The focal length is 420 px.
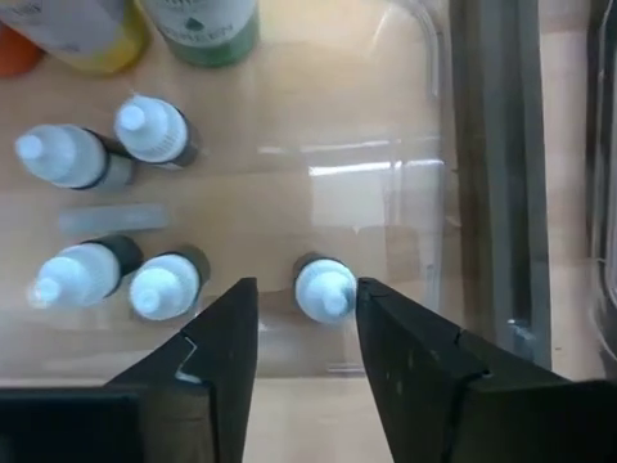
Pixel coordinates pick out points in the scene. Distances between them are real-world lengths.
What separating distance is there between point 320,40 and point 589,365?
0.163 meters

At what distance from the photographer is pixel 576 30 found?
0.161 metres

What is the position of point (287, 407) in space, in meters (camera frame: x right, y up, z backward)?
(-0.008, -0.067, -0.160)

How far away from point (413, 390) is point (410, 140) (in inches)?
4.11

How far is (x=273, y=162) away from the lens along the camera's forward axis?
155 millimetres

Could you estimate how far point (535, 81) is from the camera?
5.55 inches

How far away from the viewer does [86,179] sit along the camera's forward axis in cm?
11.7

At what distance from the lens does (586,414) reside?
0.043 metres

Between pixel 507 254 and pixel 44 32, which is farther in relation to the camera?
pixel 507 254

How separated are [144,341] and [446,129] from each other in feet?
0.458

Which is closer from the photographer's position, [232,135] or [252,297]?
[252,297]

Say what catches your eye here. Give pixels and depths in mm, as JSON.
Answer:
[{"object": "tiny pale-capped bottle", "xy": [323, 288], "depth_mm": 120}]

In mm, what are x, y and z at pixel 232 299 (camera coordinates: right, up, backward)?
(-17, -15, -89)

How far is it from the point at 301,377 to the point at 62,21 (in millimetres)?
141

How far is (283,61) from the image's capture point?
154mm

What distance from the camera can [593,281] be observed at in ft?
0.558

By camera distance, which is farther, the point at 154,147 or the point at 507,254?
the point at 507,254

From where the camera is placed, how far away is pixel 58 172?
4.26 inches
